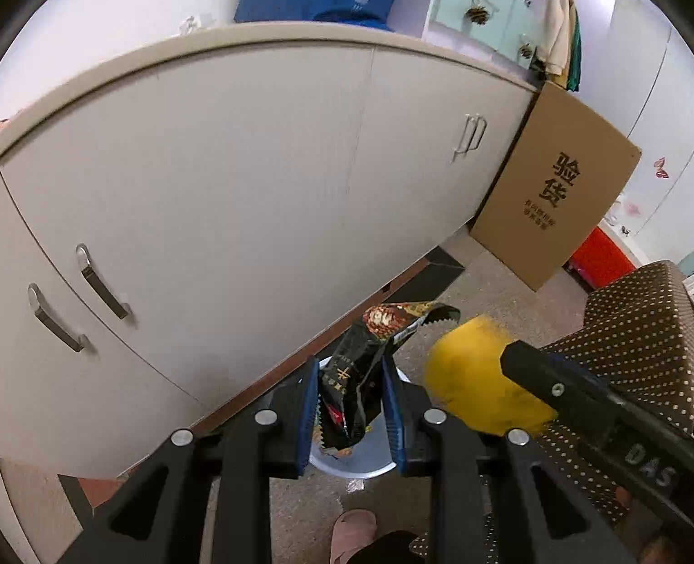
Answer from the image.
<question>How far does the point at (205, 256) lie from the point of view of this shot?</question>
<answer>It's roughly 29 cm from the lens.</answer>
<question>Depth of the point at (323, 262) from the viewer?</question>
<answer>About 50 cm from the camera.</answer>
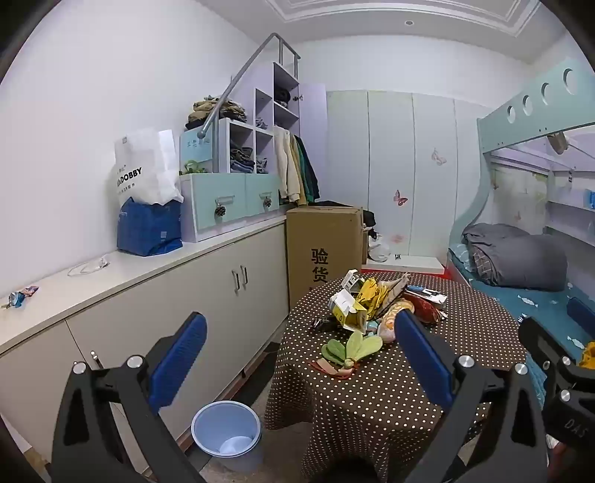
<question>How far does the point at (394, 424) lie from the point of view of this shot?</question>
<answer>It's roughly 21 cm from the lens.</answer>
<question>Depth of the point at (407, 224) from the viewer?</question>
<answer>About 180 cm from the camera.</answer>
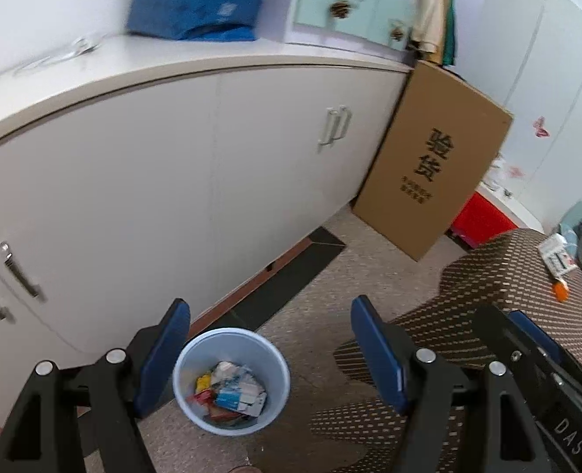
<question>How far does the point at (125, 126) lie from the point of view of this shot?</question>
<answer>It's roughly 25 cm from the lens.</answer>
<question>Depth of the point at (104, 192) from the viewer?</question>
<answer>About 28 cm from the camera.</answer>
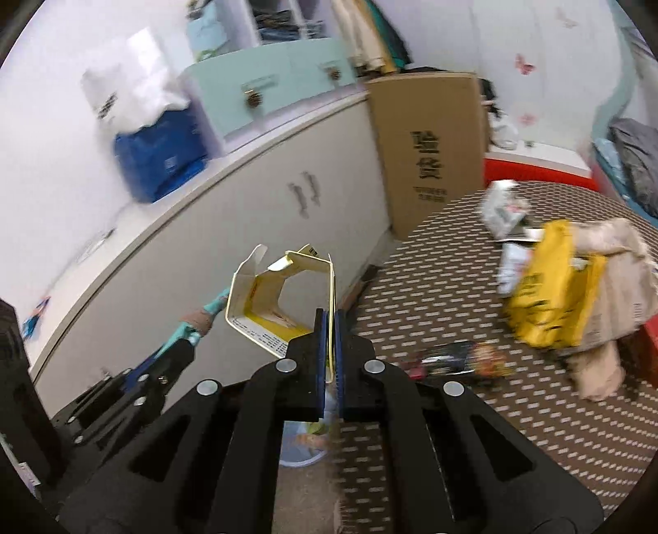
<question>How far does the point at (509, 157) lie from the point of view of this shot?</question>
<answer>It's roughly 100 cm from the lens.</answer>
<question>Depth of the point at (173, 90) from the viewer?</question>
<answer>About 45 cm from the camera.</answer>
